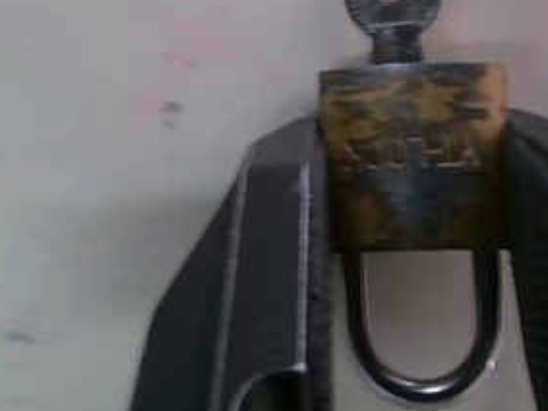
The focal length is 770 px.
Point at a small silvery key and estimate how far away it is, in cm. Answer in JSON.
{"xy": [392, 4], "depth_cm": 10.2}
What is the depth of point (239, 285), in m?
0.07
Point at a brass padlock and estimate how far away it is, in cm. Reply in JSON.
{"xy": [417, 158], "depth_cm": 9.0}
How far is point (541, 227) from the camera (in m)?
0.08
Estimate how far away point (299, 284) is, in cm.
6.6
